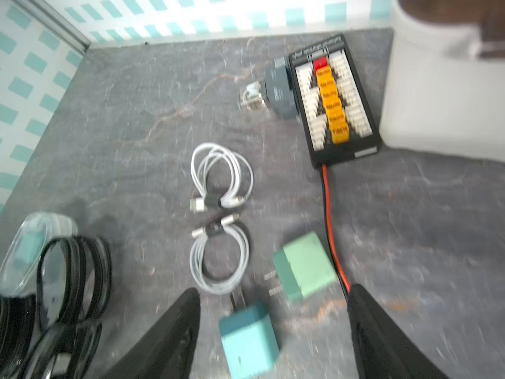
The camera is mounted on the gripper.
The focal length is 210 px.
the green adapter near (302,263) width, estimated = 45 millimetres
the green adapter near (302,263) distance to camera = 181 millimetres
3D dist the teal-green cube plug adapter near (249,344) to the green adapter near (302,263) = 75 millimetres
